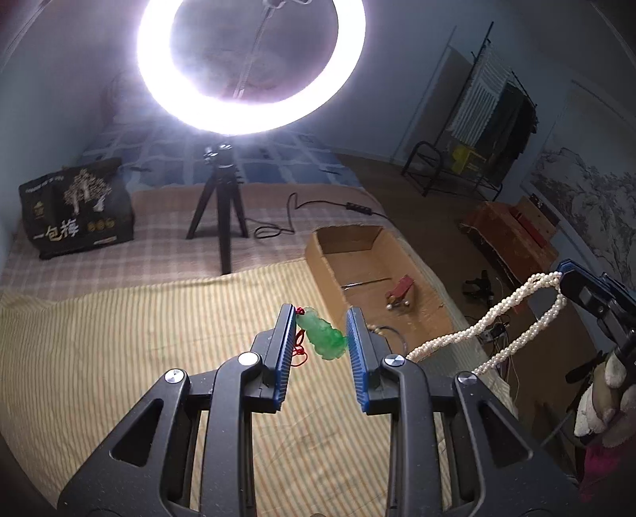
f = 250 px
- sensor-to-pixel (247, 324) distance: 32.2cm
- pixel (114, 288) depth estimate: 27.3cm
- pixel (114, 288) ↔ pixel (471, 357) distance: 64.6cm
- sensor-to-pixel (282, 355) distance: 8.4cm
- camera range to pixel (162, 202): 43.2cm
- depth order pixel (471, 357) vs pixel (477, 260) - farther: Pixel (477, 260)
